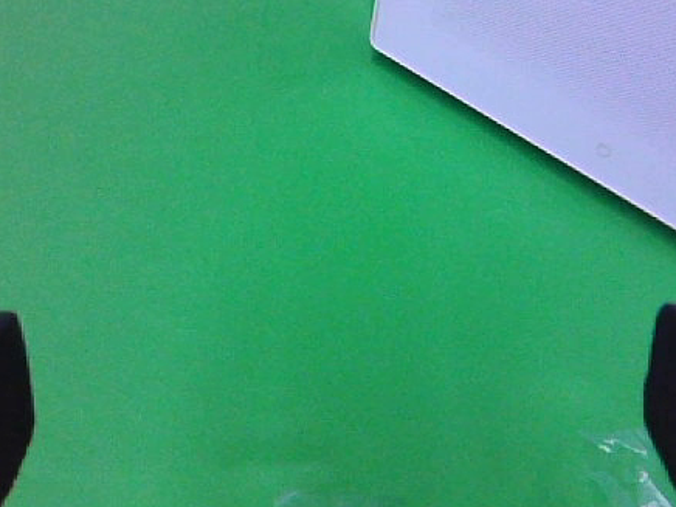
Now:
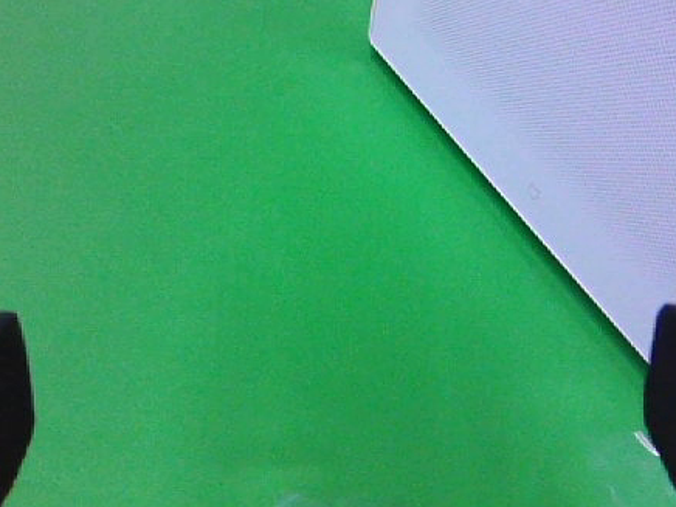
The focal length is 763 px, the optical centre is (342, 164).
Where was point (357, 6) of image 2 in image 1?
[356, 6]
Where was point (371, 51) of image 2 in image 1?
[373, 54]
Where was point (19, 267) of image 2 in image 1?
[18, 267]
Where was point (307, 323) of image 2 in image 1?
[307, 321]
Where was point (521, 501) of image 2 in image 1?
[521, 499]
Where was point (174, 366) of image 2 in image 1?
[173, 365]
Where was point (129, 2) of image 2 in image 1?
[128, 3]
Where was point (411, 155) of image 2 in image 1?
[410, 154]
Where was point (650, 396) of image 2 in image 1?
on the gripper
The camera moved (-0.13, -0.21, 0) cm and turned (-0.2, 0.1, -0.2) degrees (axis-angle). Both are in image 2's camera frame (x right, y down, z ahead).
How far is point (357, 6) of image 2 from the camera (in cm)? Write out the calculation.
Same point in image 1: (356, 6)
Lens distortion: small
Without the rotation = (356, 6) rotated by (0.2, -0.1, 0.2) degrees = (355, 3)
Shift in y = 3 − 6 = -3 px, too small to triangulate
Estimated depth ≈ 59.5 cm
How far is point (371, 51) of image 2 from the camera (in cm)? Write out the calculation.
Same point in image 1: (373, 54)
Lens distortion: small
Without the rotation = (373, 54) rotated by (0.2, -0.1, 0.2) degrees = (372, 51)
Shift in x = 372 − 371 = 1 px, too small to triangulate
Estimated depth ≈ 56.0 cm
